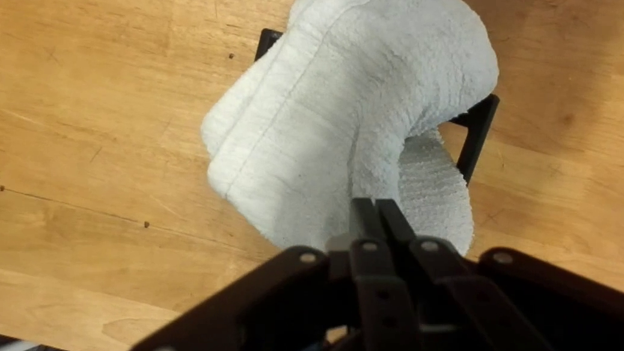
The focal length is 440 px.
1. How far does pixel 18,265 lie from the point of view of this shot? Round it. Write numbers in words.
forty-one centimetres
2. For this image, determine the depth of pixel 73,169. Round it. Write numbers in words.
thirty-nine centimetres
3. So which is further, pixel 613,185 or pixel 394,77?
pixel 613,185
